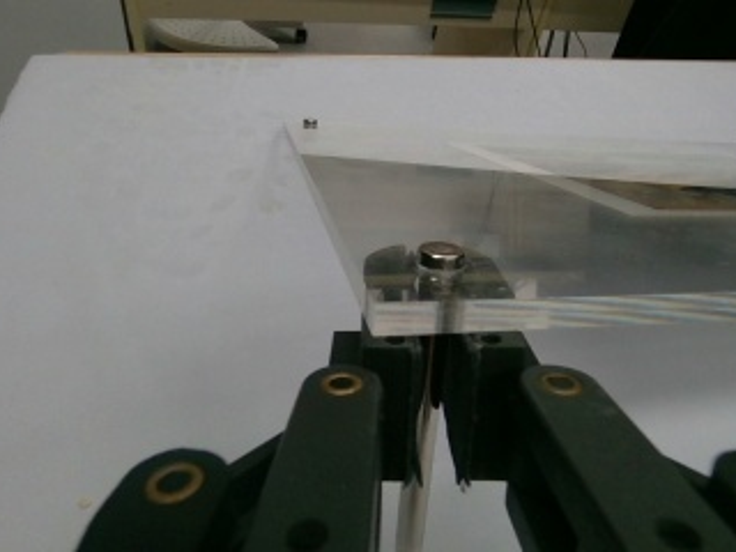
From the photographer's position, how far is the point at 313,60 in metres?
0.374

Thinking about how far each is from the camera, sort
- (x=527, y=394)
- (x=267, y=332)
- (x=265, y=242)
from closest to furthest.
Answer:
(x=527, y=394) < (x=267, y=332) < (x=265, y=242)

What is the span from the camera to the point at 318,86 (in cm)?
34.2

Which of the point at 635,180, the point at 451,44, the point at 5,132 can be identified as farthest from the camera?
the point at 451,44

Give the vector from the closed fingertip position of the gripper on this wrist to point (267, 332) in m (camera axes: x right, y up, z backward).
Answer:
(-0.047, -0.013, -0.070)

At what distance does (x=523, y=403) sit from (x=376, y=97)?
30.6 cm

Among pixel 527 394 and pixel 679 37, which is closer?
pixel 527 394

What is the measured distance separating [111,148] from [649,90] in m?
0.424

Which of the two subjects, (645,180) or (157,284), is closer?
(157,284)

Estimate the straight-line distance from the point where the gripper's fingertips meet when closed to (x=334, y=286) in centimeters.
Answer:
9.4

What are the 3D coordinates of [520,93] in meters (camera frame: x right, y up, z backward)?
(0.118, 0.142, -0.385)

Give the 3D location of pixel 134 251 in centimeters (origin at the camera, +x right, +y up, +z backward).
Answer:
(-9.6, 1.0, -20.4)

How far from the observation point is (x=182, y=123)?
0.930 feet

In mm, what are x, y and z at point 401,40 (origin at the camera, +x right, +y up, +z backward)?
(139, 989, -2087)

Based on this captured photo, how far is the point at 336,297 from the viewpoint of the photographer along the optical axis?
199 millimetres

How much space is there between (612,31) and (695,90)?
4.280 ft

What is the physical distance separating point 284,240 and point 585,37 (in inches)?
71.24

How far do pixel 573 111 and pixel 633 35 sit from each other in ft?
3.925

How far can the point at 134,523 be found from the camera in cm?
5.1

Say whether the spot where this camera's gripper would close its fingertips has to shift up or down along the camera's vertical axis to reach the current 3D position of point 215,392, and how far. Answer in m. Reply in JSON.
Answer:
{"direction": "down", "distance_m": 0.030}

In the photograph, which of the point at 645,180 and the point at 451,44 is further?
the point at 451,44

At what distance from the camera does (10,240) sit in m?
0.199

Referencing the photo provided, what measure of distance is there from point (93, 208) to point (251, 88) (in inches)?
5.80

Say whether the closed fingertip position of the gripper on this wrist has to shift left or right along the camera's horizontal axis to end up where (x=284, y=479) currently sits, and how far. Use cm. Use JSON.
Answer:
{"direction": "left", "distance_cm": 1.9}

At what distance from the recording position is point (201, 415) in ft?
0.510

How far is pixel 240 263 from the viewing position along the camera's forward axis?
0.679 ft

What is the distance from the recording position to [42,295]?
0.182 meters
